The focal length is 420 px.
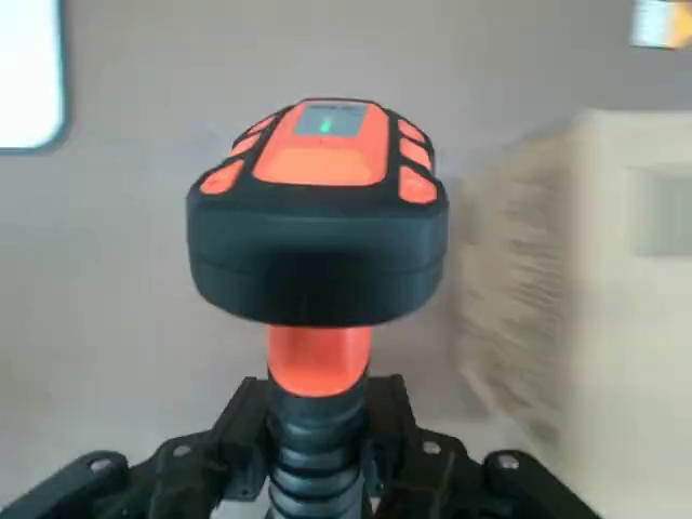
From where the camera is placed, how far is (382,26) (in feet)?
1.34

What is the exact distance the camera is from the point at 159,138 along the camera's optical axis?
417mm

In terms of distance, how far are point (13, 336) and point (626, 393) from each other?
1.759ft

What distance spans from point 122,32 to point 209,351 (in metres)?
0.33

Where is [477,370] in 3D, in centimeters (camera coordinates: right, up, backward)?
(10.2, -8.5, -33.3)

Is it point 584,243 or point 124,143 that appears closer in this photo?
point 584,243

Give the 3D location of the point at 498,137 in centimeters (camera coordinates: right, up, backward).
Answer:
(14.9, 12.6, -41.6)

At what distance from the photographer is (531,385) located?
0.23 m

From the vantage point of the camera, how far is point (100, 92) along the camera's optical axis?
41.4 centimetres

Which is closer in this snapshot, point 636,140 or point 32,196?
point 636,140

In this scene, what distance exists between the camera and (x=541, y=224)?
21.9 centimetres

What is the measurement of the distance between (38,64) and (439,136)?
404 mm

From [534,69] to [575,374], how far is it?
0.34m

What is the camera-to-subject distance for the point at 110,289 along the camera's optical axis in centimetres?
42.8

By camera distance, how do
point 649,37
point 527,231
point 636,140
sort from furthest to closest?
1. point 649,37
2. point 527,231
3. point 636,140

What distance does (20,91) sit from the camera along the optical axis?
0.41m

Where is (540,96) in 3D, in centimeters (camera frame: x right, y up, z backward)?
(18.9, 16.6, -41.2)

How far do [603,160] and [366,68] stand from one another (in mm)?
284

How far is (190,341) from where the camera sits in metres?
0.43

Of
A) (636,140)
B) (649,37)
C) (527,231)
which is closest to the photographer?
(636,140)

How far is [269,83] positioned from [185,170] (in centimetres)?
12.1

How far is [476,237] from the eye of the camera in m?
0.34
